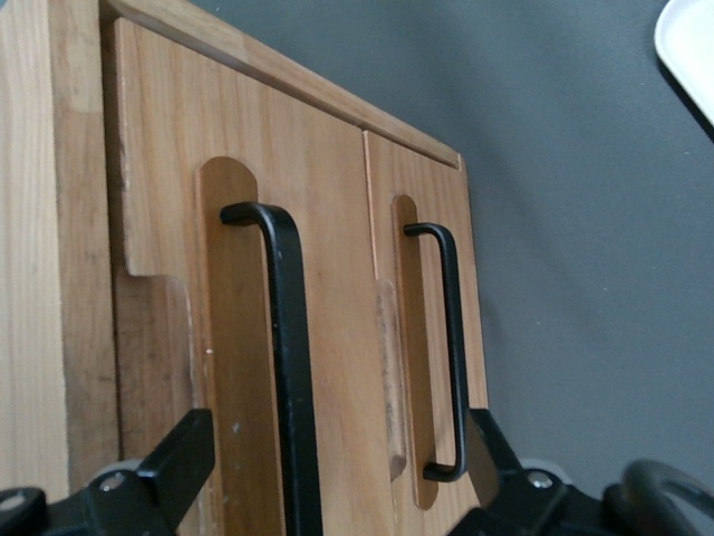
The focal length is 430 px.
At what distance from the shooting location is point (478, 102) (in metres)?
0.394

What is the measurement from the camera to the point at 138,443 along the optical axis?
14.3cm

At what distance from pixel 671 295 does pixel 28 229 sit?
0.380 meters

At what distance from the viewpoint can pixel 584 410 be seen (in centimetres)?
34.8

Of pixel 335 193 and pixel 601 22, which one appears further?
pixel 601 22

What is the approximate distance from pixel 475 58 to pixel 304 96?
0.239 m

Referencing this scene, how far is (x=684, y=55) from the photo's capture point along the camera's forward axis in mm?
306

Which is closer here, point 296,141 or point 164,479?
point 164,479

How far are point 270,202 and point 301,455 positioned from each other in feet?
0.365

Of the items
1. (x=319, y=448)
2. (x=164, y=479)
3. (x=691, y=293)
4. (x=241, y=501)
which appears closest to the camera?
(x=164, y=479)

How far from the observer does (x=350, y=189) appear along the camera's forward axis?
9.88 inches

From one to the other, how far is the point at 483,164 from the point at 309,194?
0.744 feet

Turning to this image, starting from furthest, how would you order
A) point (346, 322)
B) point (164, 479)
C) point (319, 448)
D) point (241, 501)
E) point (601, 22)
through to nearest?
1. point (601, 22)
2. point (346, 322)
3. point (319, 448)
4. point (241, 501)
5. point (164, 479)

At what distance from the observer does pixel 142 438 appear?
0.144 meters

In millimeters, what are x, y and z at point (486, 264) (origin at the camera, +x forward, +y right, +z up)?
(392, 114, 4)

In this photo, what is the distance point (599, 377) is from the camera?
34.1cm

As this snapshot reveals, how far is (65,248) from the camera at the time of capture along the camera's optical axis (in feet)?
0.433

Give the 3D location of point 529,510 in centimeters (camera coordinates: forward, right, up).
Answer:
(8.4, 3.3, -4.8)

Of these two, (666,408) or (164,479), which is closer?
(164,479)

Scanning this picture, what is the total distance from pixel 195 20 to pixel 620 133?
0.310m

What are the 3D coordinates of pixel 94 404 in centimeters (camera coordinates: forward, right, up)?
(13.4, -8.4, -4.3)

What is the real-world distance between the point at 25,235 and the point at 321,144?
0.466ft

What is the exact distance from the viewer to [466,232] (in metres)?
0.385
